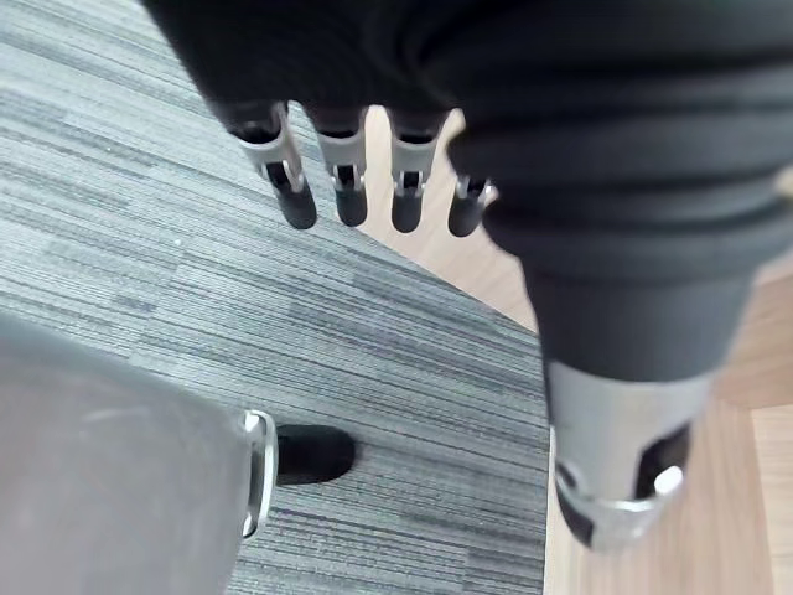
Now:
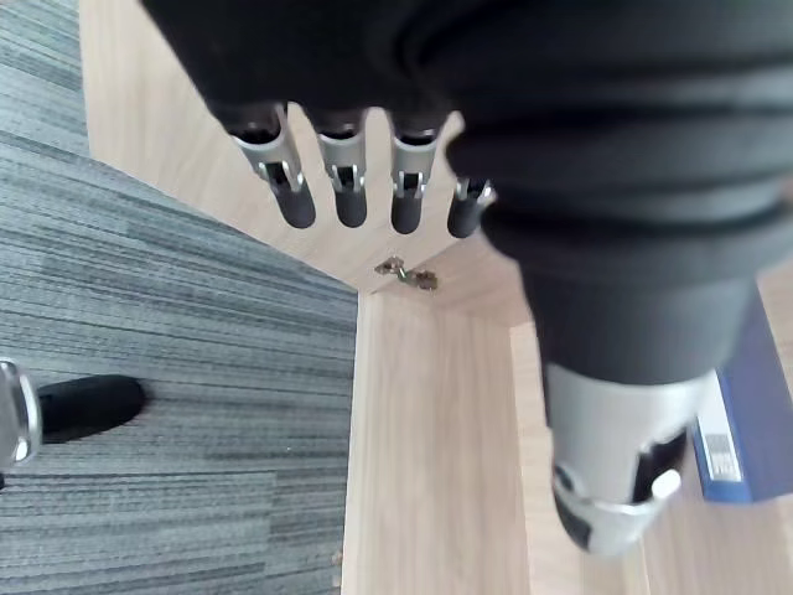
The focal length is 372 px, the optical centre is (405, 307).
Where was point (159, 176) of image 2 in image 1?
[389, 231]
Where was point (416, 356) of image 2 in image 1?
hidden
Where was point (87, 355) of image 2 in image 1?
[314, 392]
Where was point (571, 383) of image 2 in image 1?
on the gripper
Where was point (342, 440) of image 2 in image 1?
[537, 525]
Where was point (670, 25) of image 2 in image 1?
on the gripper
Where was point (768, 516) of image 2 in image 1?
out of view
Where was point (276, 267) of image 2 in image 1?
[472, 319]
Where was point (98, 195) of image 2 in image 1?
[333, 249]
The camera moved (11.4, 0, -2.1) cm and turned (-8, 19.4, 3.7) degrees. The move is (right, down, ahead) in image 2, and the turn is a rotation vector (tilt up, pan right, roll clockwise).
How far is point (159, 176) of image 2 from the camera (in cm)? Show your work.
Match in image 1: (389, 231)
Lens distortion: small
With the camera's turn undone = (389, 231) rotated by (8, -19.4, -3.7) degrees = (244, 172)
Shift in x = 244 - 159 = 85 px
Pixels from centre = 244 - 405 = -161 px
Depth = (focal length × move right - pixels from centre × move ahead) / shift = (372 × 11.4 - (-161) × (-2.1)) / 85 = (4240.8 - 338.1) / 85 = 3902.7 / 85 = 45.9 cm
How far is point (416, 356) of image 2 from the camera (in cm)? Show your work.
Match in image 1: hidden, so can't triangulate
Depth by eye ≈ 65.1 cm
